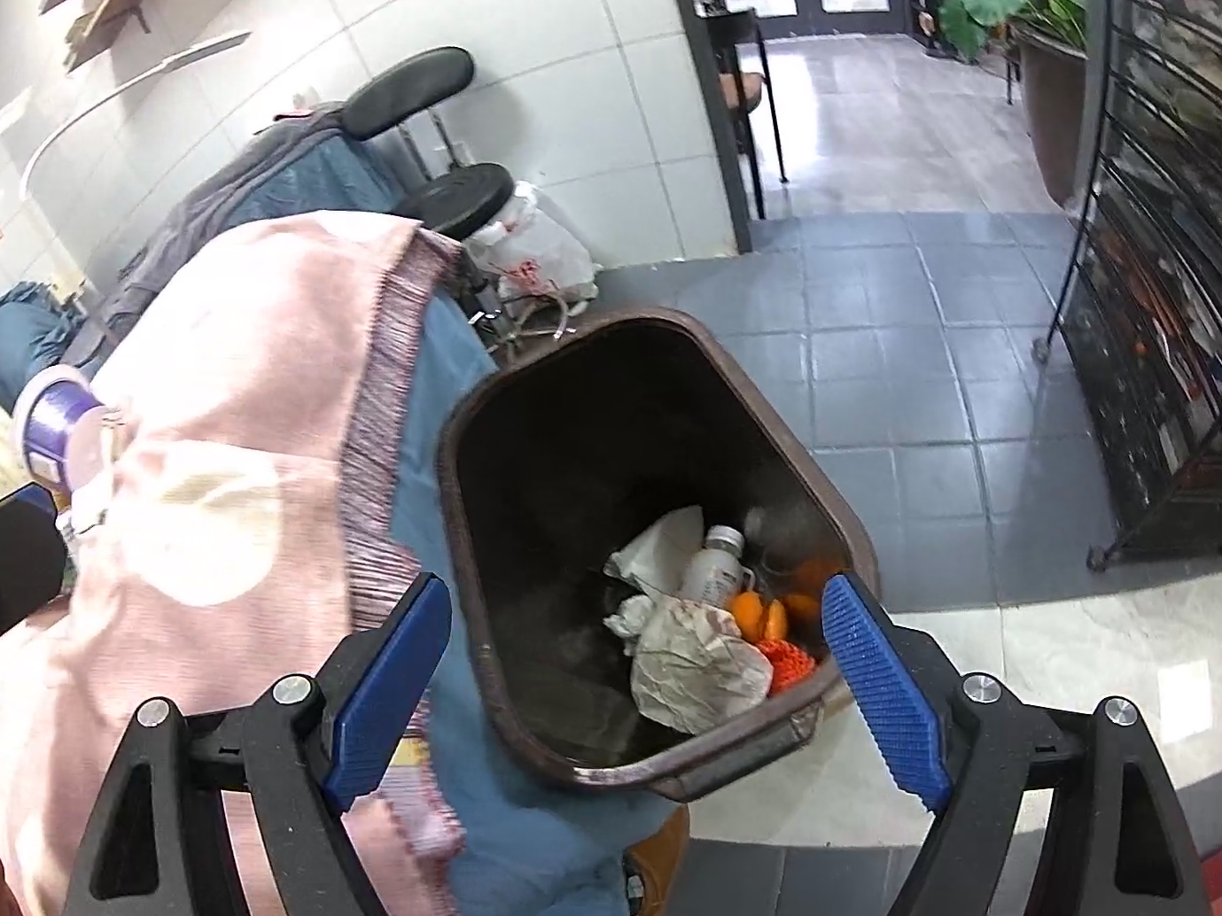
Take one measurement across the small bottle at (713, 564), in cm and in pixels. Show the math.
True span ≈ 5.3 cm
Edge pixels: (692, 559), (743, 572)
Span in pixels = √((743 − 692)² + (572 − 559)²) = 53 px
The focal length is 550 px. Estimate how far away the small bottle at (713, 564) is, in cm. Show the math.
Depth = focal length × true span ÷ span in pixels = 550 × 5.3 ÷ 53 = 55.0 cm
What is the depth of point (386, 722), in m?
0.08
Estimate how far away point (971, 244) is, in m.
1.10
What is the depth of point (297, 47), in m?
0.87
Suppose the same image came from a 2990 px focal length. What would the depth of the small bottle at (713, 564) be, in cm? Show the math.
Depth = focal length × true span ÷ span in pixels = 2990 × 5.3 ÷ 53 = 299.0 cm
